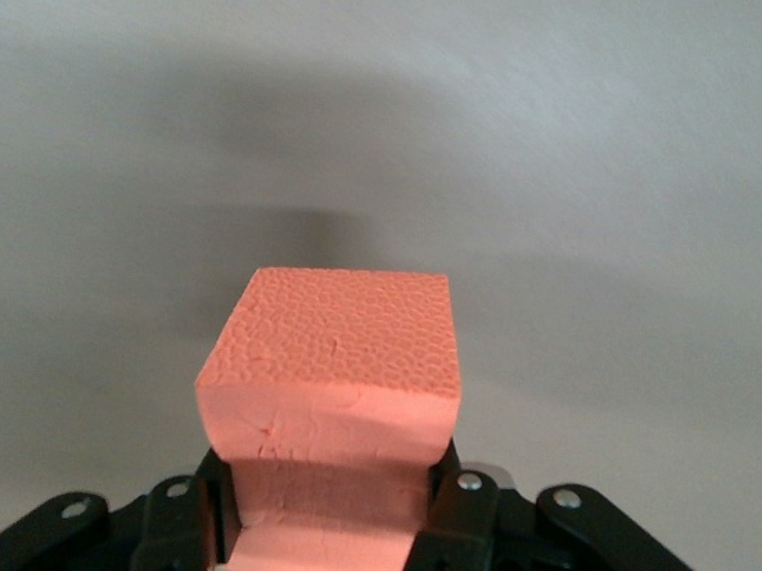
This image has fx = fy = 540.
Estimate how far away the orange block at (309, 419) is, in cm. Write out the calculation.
Actual span ≈ 5.8 cm
Endpoints: (202, 419), (455, 419)
Apparent span = 455 - 202 = 253 px
Distance from the camera = focal length × actual span / apparent span = 540 × 5.8 / 253 = 12.4 cm
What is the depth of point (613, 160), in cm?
24.8
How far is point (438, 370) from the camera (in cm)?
12.7
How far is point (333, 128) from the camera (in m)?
0.253
